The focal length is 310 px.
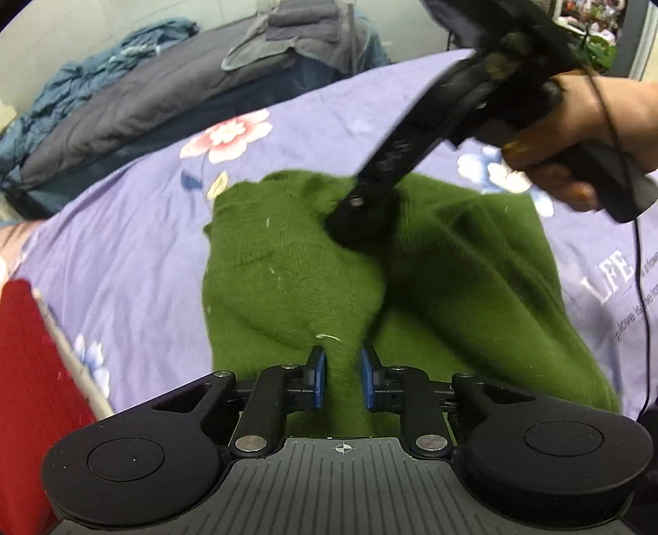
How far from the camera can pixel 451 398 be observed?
8.7cm

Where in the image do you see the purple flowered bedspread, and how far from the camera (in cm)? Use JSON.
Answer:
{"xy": [123, 231], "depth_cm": 35.2}

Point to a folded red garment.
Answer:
(29,371)

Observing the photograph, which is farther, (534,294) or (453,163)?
(453,163)

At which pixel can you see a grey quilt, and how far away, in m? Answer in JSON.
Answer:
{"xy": [165, 91], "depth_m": 0.610}

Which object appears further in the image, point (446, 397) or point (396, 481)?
point (446, 397)

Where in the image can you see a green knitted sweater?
[288,280]

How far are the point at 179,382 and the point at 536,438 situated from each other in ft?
0.927

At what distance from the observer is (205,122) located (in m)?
0.700

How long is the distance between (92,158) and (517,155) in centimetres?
111.8

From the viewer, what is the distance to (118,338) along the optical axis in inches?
10.77

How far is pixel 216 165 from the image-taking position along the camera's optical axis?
39.6 cm

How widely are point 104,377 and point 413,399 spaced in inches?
13.17

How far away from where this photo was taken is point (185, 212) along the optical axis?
13.93 inches

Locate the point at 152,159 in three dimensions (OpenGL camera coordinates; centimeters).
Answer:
(-32.5, 21.3, -43.4)

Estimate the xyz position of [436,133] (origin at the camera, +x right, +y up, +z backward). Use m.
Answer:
(0.043, 0.064, -0.118)

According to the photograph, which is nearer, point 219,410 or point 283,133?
point 219,410

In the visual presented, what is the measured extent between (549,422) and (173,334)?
30.7 centimetres

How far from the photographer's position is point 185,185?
382mm

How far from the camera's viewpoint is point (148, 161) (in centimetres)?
43.4

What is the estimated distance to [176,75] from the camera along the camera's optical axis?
61.6cm
